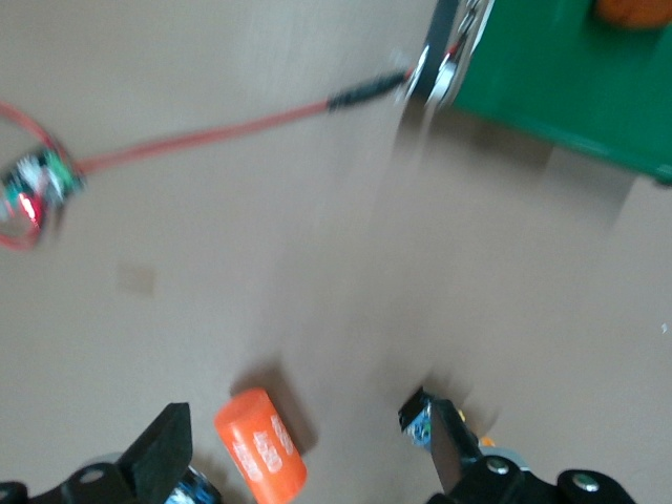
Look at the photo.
The depth of the long dark green conveyor belt seen at 567,74 is 23.3 cm.
Seen from the camera, the spot at 366,200 lies at a depth of 31.3 cm.
The distance from the camera to the small circuit board seen at 37,189 is 29.3 cm.
The segment joining the small circuit board seen at 37,189 and the spot at 21,248 has a length of 5.4 cm.
The estimated distance from the long dark green conveyor belt seen at 567,74 to the spot at 165,114 is 26.7 cm.
The spot at 366,200 lies at a distance from the spot at 312,471 of about 24.5 cm.
